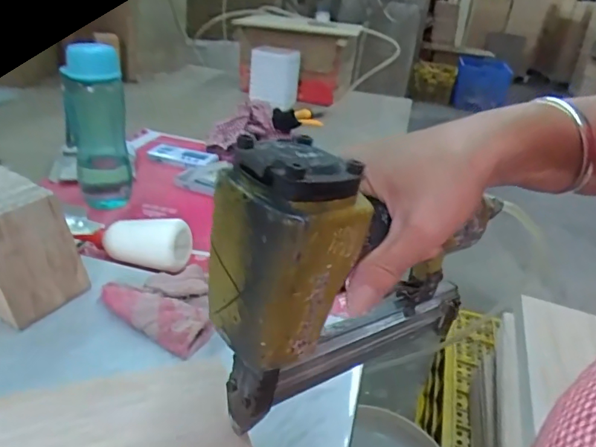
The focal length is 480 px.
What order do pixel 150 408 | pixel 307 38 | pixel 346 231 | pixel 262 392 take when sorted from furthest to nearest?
pixel 307 38
pixel 150 408
pixel 262 392
pixel 346 231

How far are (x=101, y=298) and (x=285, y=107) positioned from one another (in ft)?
3.57

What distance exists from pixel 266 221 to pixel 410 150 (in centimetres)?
10.6

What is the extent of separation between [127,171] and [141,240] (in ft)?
0.74

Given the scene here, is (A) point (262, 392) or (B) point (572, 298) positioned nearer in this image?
(A) point (262, 392)

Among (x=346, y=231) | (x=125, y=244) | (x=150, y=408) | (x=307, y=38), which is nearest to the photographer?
(x=346, y=231)

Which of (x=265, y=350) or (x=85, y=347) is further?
(x=85, y=347)

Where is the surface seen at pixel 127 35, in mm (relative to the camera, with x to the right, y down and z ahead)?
(-472, -521, 1335)

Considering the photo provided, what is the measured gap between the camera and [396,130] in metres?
1.55

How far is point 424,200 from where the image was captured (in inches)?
9.91

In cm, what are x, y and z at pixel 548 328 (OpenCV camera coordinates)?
(41.5, 17.4, 79.7)

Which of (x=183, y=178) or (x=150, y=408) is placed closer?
(x=150, y=408)

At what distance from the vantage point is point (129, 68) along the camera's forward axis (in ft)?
4.85

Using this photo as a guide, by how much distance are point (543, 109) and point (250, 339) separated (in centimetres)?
21.3

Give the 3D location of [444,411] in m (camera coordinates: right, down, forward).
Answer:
(0.298, 0.383, 0.980)

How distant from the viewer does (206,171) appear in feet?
2.89

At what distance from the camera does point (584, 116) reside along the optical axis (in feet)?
0.94

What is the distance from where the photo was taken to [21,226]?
1.531ft

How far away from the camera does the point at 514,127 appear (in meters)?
0.27

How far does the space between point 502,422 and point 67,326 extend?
628 mm

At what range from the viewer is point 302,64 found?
4.442 ft

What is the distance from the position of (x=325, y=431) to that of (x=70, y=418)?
21.2 centimetres

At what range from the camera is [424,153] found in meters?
0.26
